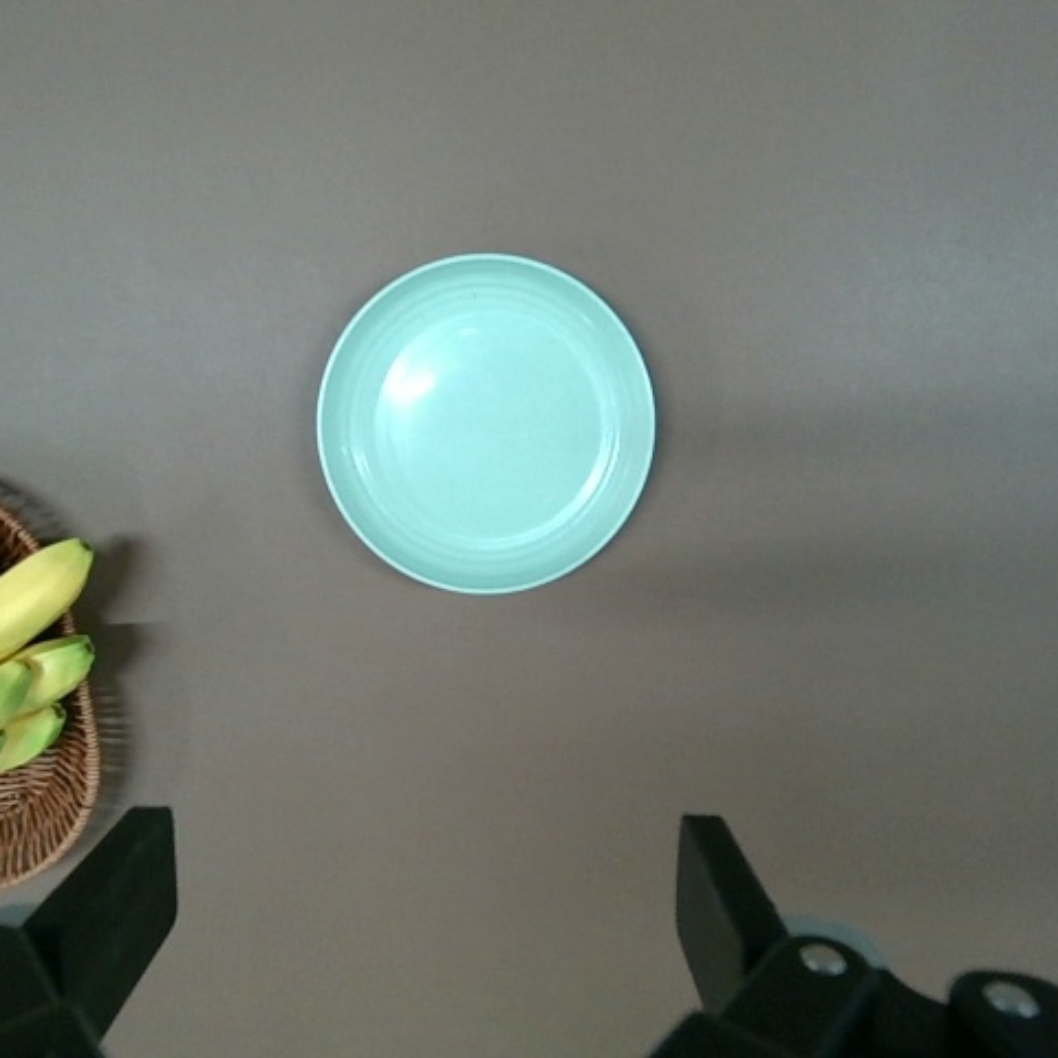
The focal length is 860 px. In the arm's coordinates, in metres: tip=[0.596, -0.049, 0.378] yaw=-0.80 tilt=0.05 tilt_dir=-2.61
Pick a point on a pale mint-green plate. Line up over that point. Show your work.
Pale mint-green plate: pixel (483, 391)
Where the gripper would land: (473, 558)
Offset right in the picture ≈ 0.008 m
Offset up in the picture ≈ 0.102 m
Picture right, in the arm's axes = (cos(yaw), sin(yaw)) = (cos(-0.80), sin(-0.80)) = (0.697, -0.717)
Picture up, in the arm's axes = (-sin(yaw), cos(yaw)) = (0.717, 0.697)
Move = offset right × picture right + offset up × picture up = 0.008 × (0.697, -0.717) + 0.102 × (0.717, 0.697) = (0.079, 0.065) m
Target = tip + move = (0.596, -0.049) + (0.079, 0.065) = (0.675, 0.016) m
Distance to move = √(0.079² + 0.065²) = 0.102 m
Lined up before moving (within 0.02 m)? 0.102 ≥ 0.02, so no
